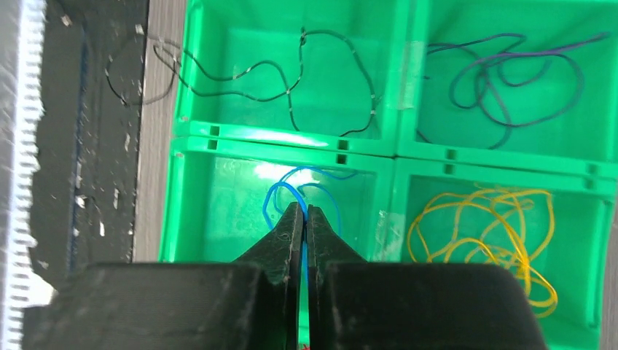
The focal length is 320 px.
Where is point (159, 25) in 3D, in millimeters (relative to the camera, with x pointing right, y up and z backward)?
(-145, 145, -300)

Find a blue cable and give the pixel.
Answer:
[324, 190]

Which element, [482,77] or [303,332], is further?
[482,77]

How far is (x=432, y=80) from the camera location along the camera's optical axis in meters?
0.279

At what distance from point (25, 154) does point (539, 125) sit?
0.483 m

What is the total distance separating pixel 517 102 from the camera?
0.274 m

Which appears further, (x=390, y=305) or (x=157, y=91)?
(x=157, y=91)

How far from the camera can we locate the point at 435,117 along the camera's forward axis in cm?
27.9

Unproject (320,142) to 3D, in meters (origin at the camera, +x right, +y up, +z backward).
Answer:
(0.006, 0.022, -0.212)

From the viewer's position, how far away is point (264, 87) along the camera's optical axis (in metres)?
0.292

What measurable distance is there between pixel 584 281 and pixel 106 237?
1.353 feet

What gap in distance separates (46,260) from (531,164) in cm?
42.5

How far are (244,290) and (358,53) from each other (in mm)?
283

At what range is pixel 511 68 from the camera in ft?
0.895

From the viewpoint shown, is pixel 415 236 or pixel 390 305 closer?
pixel 390 305

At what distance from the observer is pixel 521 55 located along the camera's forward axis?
0.872ft

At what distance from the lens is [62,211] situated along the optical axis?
306 millimetres

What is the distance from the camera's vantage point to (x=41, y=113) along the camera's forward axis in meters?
0.306
